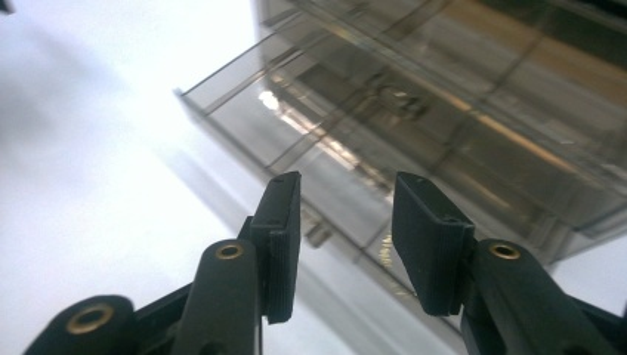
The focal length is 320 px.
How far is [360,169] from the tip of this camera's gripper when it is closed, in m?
0.138

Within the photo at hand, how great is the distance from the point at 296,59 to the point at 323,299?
159mm

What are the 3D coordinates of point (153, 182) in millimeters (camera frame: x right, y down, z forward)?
(-117, 4, 234)

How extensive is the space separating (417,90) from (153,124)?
20.9 cm

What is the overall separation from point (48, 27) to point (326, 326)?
0.388m

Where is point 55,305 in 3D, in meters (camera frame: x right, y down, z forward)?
(-0.152, 0.075, 0.187)

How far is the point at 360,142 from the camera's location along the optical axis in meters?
0.234

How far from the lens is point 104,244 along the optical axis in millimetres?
208

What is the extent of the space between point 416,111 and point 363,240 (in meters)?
0.094

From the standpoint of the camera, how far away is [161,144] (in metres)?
0.253

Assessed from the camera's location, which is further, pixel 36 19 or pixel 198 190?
pixel 36 19

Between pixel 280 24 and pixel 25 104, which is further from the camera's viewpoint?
pixel 25 104

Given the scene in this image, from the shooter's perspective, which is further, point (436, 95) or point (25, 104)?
point (25, 104)

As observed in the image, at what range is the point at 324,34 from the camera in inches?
7.49

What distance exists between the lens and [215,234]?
0.216 m

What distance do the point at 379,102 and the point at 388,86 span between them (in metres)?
0.019

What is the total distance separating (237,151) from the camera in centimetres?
25.2

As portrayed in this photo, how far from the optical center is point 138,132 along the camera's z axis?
258mm

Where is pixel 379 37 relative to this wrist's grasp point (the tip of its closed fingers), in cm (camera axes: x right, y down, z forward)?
(2.6, -8.1, 5.7)

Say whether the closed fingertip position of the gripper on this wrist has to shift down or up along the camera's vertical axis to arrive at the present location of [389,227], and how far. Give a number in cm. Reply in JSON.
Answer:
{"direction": "down", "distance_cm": 2.8}

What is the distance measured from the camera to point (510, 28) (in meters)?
0.223

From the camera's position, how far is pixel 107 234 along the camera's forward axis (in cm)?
21.1

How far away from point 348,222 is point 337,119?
0.242ft

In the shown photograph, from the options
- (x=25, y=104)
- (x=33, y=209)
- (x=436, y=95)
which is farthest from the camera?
(x=25, y=104)

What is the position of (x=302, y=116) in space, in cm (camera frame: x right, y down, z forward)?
(-0.9, -4.9, 26.0)

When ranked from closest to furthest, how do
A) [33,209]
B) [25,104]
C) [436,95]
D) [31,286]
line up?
[436,95] → [31,286] → [33,209] → [25,104]

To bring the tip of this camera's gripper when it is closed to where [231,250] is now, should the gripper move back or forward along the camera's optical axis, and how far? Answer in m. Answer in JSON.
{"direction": "back", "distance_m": 0.045}
